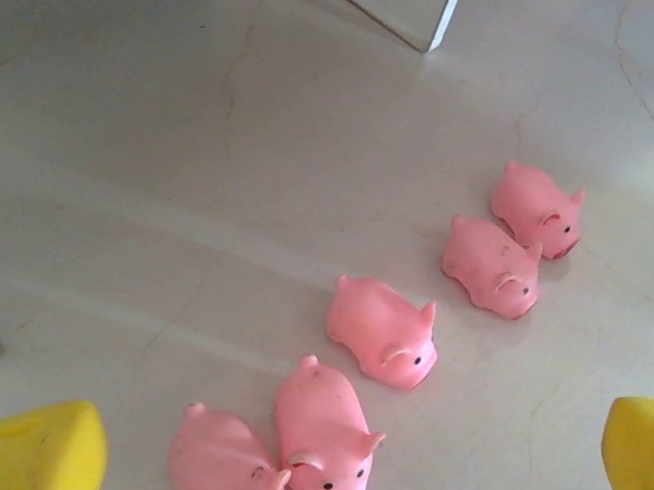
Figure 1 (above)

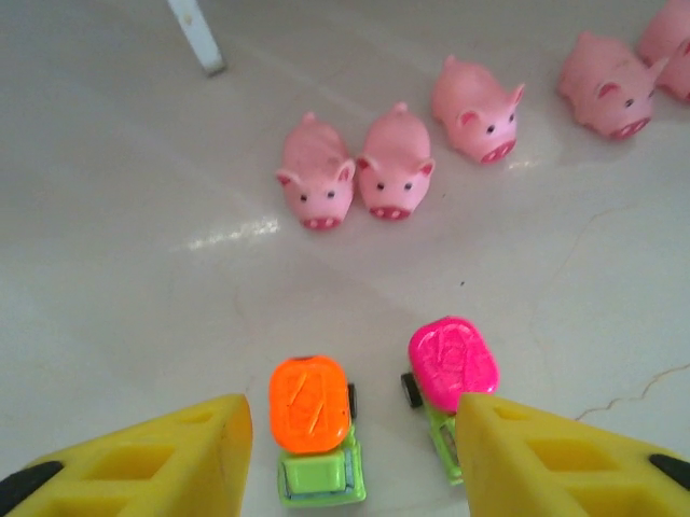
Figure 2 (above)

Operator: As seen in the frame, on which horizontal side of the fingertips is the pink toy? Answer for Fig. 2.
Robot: Right
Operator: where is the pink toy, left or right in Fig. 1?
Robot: Left
